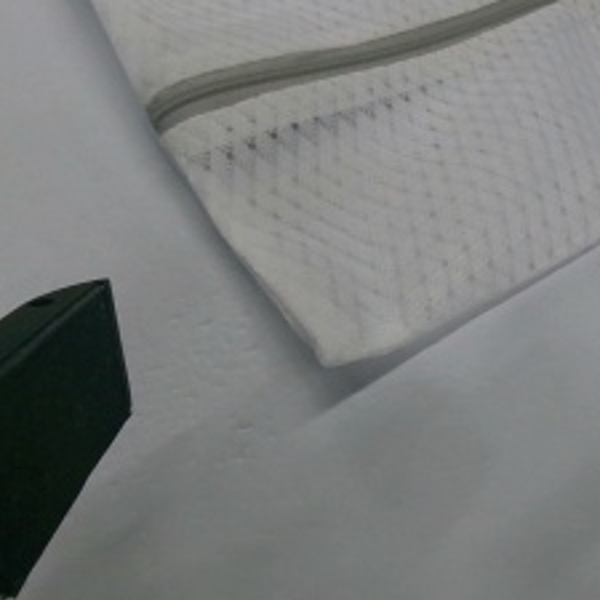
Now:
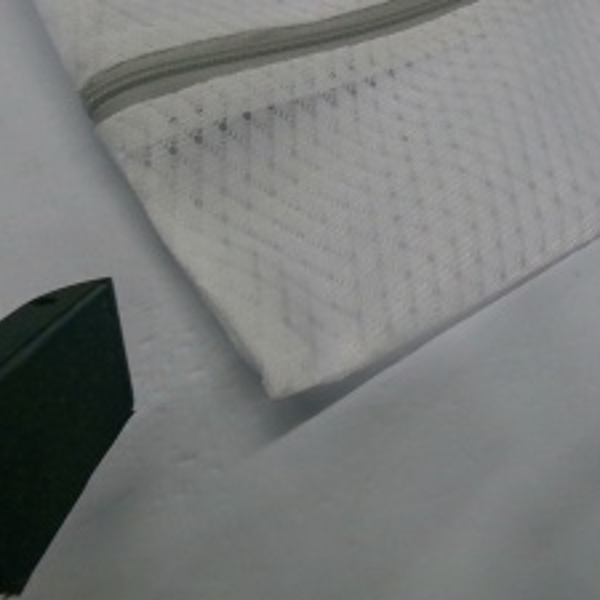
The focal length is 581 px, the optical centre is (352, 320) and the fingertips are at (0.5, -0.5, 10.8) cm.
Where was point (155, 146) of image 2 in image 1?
[214, 151]
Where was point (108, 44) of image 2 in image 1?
[171, 64]
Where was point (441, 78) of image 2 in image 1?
[469, 93]
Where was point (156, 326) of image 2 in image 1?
[214, 310]
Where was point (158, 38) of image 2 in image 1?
[216, 60]
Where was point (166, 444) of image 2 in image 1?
[226, 413]
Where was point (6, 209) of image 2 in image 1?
[80, 209]
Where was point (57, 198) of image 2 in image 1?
[125, 199]
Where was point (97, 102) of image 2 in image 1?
[162, 115]
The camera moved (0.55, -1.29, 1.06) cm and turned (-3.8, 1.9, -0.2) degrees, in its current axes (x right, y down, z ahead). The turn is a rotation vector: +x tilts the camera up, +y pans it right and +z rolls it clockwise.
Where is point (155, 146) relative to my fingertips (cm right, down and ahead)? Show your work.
In image 1: (214, 151)
Lens distortion: small
Without the rotation = (214, 151) rotated by (3.8, -1.9, 0.2) degrees = (191, 106)
Shift in y = 106 - 146 = -40 px
Pixels from centre = 106 - 320 = -214 px
Depth = (focal length * move down - pixels from centre * move ahead) / shift = (581 * (-1.29) - (-214) * 1.06) / (-40) = (-749.49 - (-226.84)) / (-40) = -522.65 / (-40) = 13.1 cm
Right of the camera = (x - centre x) * depth / focal length = (155 - 352) * 13.1 / 581 = -4.4 cm
Down from the camera = (y - centre y) * depth / focal length = (146 - 320) * 13.1 / 581 = -3.9 cm
Offset = (right, down, depth) - fingertips = (-4.4, -3.9, 13.1) - (0.5, -0.5, 10.8) = (-4.9, -3.4, 2.3) cm
If I closed now, would that point be between the fingertips? no
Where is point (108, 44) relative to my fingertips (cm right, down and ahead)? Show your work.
In image 1: (171, 64)
Lens distortion: small
Without the rotation = (171, 64) rotated by (3.8, -1.9, 0.2) degrees = (144, 13)
Shift in x = 144 - 108 = 36 px
Pixels from centre = 144 - 352 = -208 px
Depth = (focal length * move right - pixels from centre * move ahead) / shift = (581 * 0.55 - (-208) * 1.06) / 36 = (319.55 - (-220.48)) / 36 = 540.03 / 36 = 15.0 cm
Right of the camera = (x - centre x) * depth / focal length = (108 - 352) * 15.0 / 581 = -6.3 cm
Down from the camera = (y - centre y) * depth / focal length = (44 - 320) * 15.0 / 581 = -7.1 cm
Offset = (right, down, depth) - fingertips = (-6.3, -7.1, 15.0) - (0.5, -0.5, 10.8) = (-6.8, -6.6, 4.2) cm
If I closed now, would that point be between the fingertips? no
